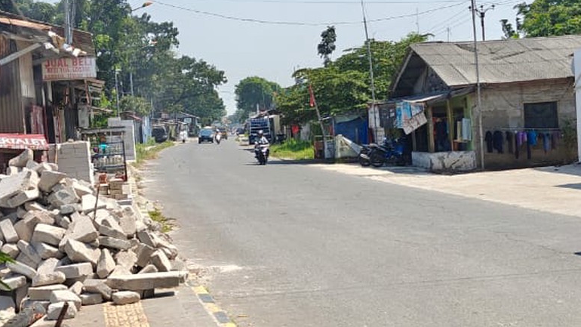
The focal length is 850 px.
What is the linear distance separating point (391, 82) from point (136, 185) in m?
14.0

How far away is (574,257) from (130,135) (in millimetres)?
36264

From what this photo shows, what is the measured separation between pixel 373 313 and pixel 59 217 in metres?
4.58

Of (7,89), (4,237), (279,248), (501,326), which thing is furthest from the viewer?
(7,89)

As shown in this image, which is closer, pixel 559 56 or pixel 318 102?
pixel 559 56

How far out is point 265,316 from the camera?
332 inches

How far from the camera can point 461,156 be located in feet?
97.0

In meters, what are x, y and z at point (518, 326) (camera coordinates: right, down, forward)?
(1.95, 1.39, 7.22)

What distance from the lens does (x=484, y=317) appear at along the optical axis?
7.62m

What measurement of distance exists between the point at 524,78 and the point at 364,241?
19.0 metres

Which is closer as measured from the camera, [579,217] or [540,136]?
[579,217]

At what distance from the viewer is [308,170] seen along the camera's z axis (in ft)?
112

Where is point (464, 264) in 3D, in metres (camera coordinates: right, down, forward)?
(2.14, 1.24, 10.40)

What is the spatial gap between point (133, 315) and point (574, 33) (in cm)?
3903

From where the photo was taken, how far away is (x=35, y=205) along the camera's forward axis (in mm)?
10832

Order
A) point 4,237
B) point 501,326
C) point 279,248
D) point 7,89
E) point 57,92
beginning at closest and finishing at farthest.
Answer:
point 501,326 → point 4,237 → point 279,248 → point 7,89 → point 57,92

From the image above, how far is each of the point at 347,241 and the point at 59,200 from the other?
4410mm

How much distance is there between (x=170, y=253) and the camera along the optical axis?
11.7 metres

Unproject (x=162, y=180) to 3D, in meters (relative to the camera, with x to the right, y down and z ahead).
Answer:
(-4.59, 0.63, 30.61)

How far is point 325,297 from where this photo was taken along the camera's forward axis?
357 inches

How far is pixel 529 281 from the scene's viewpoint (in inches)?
359

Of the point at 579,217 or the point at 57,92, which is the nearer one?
the point at 579,217

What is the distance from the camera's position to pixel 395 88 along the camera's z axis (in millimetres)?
37071
